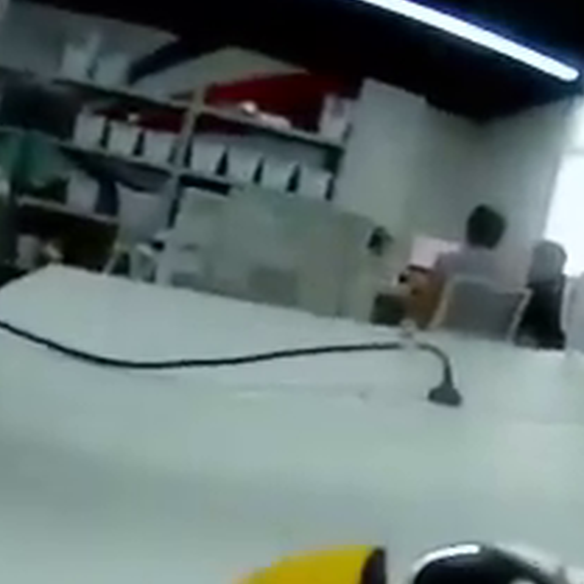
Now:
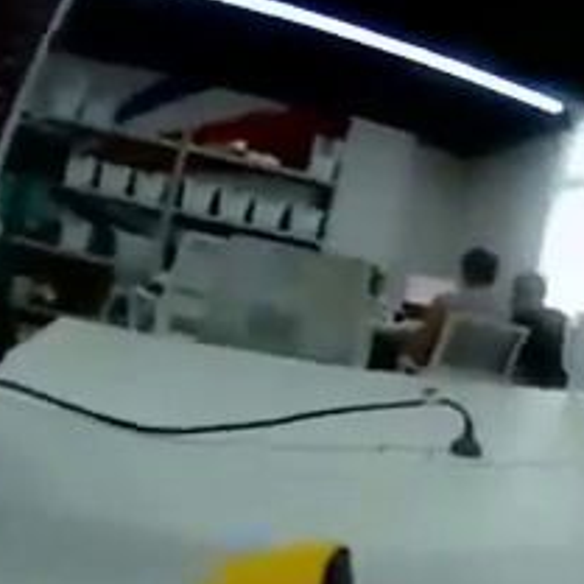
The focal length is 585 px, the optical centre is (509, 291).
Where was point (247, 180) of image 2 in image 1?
[257, 141]
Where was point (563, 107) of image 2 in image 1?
[576, 75]
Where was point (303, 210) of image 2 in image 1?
[311, 172]
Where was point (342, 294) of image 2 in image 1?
[341, 251]
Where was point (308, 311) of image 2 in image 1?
[308, 268]
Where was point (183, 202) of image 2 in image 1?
[191, 162]
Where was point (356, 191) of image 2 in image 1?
[366, 154]
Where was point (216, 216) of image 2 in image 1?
[224, 176]
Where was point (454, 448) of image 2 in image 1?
[432, 395]
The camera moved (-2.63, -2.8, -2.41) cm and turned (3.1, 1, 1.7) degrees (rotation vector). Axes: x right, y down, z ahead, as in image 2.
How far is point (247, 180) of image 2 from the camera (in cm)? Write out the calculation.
Match in image 1: (257, 141)
Lens distortion: too large to triangulate
Depth ≈ 466.0 cm
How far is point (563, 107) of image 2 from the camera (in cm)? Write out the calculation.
Match in image 1: (576, 75)
Lens distortion: too large to triangulate
Depth ≈ 434.2 cm
